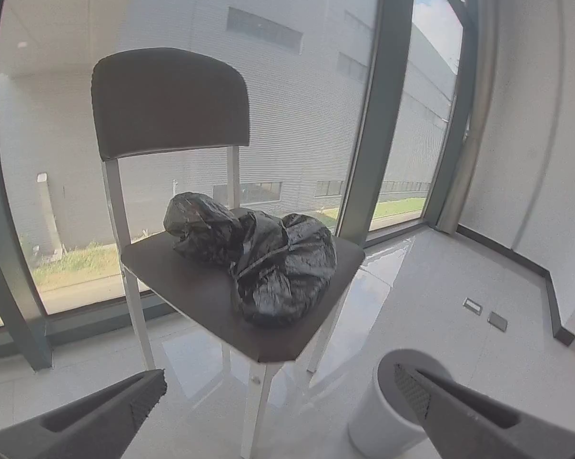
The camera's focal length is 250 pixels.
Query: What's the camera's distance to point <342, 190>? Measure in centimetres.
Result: Around 134.5 cm.
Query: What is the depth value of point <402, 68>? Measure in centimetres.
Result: 100.8 cm.
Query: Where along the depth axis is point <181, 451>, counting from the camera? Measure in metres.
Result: I'd estimate 0.409 m.
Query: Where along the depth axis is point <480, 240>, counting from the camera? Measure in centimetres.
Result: Looks like 222.3 cm.
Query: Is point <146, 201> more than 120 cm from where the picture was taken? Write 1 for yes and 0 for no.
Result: 0
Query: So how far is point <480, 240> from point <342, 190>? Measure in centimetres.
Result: 196.7 cm or so.
